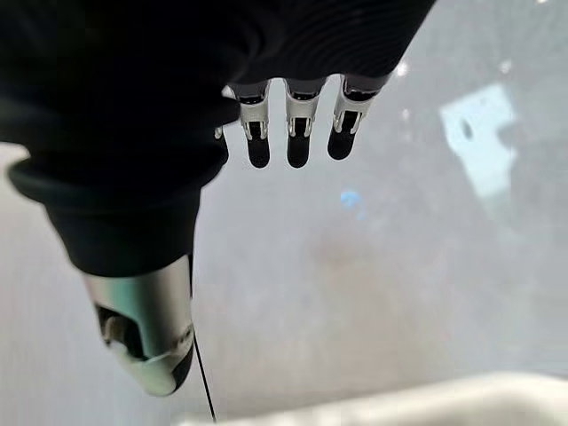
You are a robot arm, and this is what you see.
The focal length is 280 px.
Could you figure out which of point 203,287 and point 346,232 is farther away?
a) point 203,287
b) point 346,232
a
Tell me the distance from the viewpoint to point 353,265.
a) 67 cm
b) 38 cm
b
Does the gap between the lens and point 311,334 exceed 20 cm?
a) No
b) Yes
b
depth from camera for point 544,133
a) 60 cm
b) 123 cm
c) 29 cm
c
